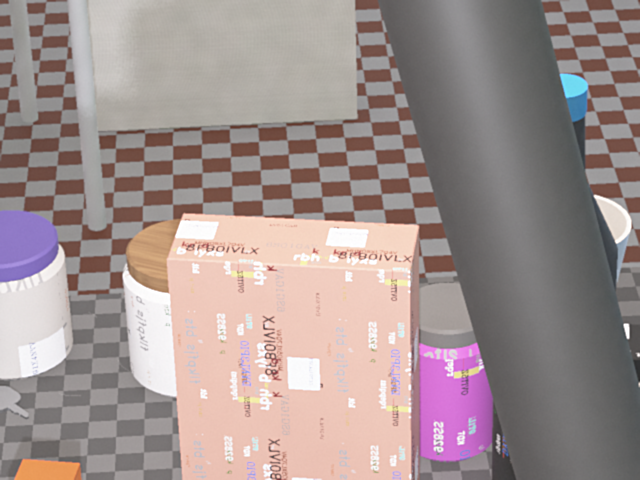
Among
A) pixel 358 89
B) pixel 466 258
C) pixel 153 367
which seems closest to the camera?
pixel 466 258

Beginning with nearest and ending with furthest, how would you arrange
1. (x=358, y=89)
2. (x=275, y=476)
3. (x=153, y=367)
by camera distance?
(x=275, y=476)
(x=153, y=367)
(x=358, y=89)

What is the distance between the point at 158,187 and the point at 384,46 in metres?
0.602

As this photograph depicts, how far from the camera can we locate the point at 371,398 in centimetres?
142.0

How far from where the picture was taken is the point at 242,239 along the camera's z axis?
1.402 metres

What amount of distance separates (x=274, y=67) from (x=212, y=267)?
7.816ft

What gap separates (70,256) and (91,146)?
171mm

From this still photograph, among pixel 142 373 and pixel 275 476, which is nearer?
pixel 275 476

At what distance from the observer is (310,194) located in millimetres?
3609

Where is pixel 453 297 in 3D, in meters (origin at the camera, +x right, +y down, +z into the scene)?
(0.089, 0.038, 1.517)

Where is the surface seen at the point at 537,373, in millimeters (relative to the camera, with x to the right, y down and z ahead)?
(103, 63, 1080)

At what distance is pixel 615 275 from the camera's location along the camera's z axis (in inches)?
55.71

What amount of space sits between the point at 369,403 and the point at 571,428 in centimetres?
34.2

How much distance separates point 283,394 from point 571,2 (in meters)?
2.831

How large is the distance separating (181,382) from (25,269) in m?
0.208

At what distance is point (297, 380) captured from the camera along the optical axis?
1.421 m

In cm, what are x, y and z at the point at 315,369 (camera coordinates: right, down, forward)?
(-0.3, 8.0, 141.5)

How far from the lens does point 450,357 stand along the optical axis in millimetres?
1491

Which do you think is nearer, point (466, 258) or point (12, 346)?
point (466, 258)

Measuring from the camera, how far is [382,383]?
4.637ft

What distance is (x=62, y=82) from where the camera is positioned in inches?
155.61

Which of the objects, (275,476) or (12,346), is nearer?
(275,476)

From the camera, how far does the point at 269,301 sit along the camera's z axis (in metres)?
1.392
